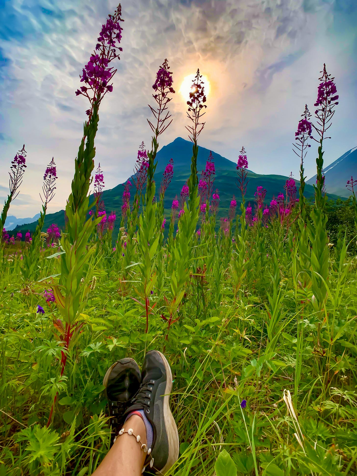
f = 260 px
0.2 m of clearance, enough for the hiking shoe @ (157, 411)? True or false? true
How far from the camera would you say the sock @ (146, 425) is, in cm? 51.0
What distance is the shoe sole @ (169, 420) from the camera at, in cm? 51.7
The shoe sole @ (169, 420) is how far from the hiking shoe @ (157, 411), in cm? 2.9
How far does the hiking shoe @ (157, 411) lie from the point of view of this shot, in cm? 52.4
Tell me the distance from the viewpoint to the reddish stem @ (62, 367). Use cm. 48.5
